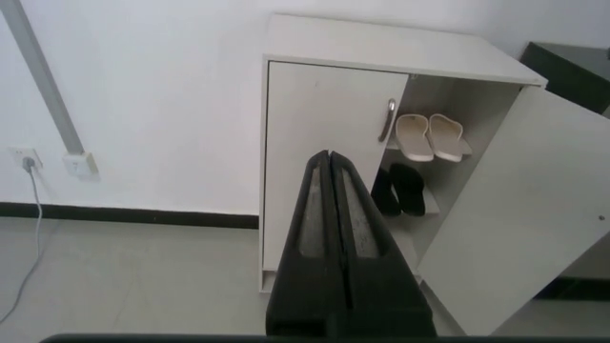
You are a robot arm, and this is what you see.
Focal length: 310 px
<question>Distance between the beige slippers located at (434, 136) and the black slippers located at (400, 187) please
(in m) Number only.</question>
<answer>0.211</answer>
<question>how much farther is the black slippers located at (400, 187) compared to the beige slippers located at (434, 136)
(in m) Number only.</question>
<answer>0.175</answer>
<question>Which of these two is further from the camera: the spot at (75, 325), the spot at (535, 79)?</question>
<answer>spot at (75, 325)</answer>
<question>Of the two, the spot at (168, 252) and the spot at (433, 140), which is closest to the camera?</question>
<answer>spot at (433, 140)</answer>
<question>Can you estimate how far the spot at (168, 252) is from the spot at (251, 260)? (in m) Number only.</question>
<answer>0.263</answer>
